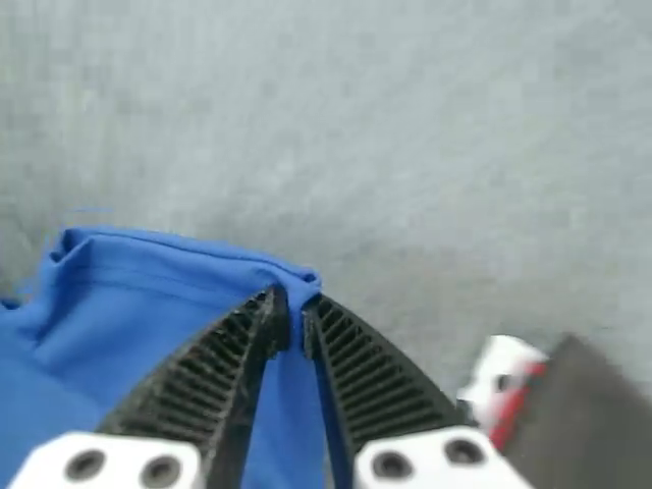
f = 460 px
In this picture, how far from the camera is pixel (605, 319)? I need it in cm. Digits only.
23.9
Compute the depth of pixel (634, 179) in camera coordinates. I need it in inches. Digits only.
9.4
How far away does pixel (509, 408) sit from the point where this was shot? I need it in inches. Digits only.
8.5
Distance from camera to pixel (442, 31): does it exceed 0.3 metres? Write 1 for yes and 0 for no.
0
